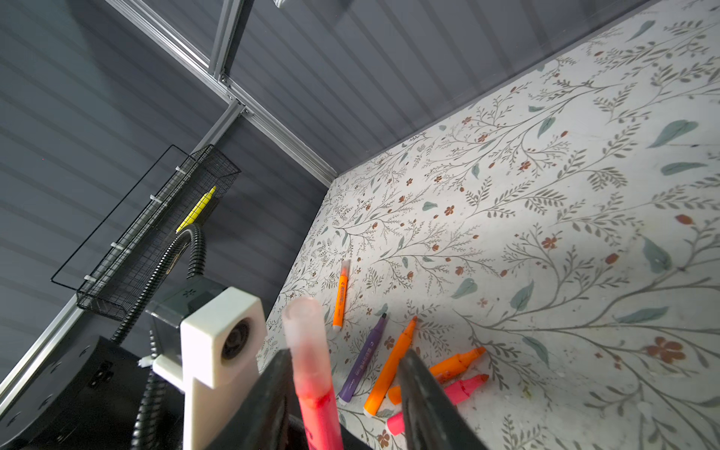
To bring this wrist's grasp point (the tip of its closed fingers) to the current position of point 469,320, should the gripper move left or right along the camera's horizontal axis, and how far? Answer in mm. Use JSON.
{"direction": "right", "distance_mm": 135}

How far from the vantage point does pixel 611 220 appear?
22.6cm

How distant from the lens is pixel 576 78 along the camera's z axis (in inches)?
13.15

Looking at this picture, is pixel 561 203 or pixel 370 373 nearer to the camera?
pixel 561 203

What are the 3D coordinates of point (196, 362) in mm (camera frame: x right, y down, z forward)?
(-66, 59, 111)

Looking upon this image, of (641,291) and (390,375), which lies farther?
(390,375)

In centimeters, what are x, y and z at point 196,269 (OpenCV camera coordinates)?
(-10.0, 3.1, 16.7)

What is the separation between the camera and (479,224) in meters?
0.331

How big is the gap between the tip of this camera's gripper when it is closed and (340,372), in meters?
0.330

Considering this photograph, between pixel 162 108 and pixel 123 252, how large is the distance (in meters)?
0.362

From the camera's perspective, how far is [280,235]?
804 millimetres

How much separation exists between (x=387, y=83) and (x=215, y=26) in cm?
45.1

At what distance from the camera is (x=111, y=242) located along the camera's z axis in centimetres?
57.1

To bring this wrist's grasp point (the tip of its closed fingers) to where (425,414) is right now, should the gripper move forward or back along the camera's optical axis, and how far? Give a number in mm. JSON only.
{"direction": "back", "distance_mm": 29}

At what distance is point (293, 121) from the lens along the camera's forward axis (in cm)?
80.2

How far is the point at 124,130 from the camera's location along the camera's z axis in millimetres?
618

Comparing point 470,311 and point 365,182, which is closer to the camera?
point 470,311

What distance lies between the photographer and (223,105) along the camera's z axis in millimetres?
765

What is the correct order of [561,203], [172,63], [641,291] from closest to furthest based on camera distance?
[641,291]
[561,203]
[172,63]

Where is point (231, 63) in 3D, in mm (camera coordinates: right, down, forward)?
(-323, -408, 705)

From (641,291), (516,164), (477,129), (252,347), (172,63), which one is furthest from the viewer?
(172,63)

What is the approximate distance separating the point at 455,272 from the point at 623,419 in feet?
0.561

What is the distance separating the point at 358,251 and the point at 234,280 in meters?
0.400

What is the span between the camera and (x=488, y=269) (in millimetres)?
289

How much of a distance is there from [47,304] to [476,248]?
2.616 ft

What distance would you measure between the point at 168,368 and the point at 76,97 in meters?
0.772

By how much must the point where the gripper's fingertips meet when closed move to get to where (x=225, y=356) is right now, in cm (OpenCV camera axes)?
(-5.5, 0.9, 2.3)
